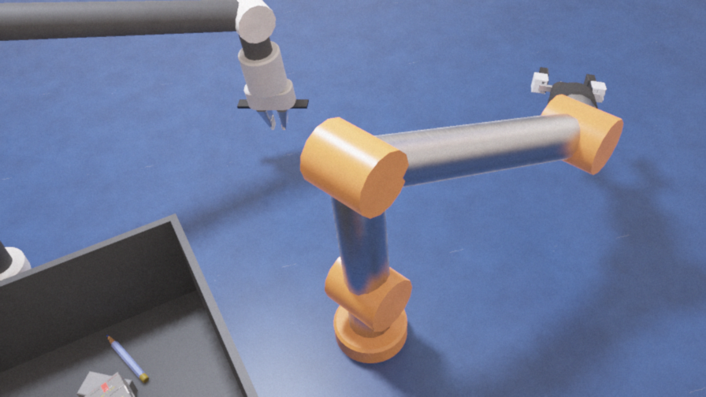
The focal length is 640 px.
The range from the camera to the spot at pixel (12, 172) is 128.8 cm.
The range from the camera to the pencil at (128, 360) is 95.3 cm.
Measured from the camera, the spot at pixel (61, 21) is 86.0 cm away.
